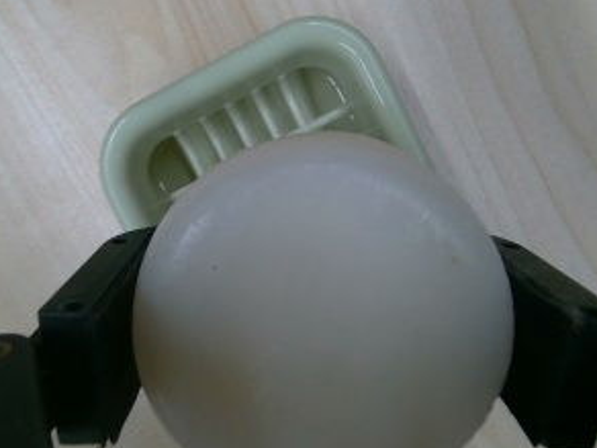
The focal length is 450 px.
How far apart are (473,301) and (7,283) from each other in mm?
159

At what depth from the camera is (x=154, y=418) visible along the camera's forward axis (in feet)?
0.541

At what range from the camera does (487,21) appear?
0.149 meters

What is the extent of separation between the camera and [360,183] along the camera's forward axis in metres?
0.069

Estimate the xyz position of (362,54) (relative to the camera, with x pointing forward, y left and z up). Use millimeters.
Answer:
(118, -17, 45)

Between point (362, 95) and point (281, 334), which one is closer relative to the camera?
point (281, 334)

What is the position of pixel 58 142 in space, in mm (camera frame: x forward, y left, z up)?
(150, 85, 29)

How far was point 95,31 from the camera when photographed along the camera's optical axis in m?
0.146

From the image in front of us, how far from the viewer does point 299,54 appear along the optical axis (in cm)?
12.0

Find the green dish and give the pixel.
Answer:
[260, 101]

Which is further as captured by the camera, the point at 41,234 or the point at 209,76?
the point at 41,234

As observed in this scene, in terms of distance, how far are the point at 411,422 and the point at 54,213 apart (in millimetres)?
138

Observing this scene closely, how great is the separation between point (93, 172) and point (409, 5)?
12.2cm

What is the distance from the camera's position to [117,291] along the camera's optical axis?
7.1 centimetres

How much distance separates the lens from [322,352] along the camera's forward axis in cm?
7.1

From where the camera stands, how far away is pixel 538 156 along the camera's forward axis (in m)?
0.156

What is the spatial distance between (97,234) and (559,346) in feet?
0.464

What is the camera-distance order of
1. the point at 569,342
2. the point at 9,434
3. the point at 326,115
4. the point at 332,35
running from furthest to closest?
the point at 326,115 → the point at 332,35 → the point at 569,342 → the point at 9,434

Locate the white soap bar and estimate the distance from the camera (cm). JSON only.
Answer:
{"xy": [322, 305], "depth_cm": 7.0}
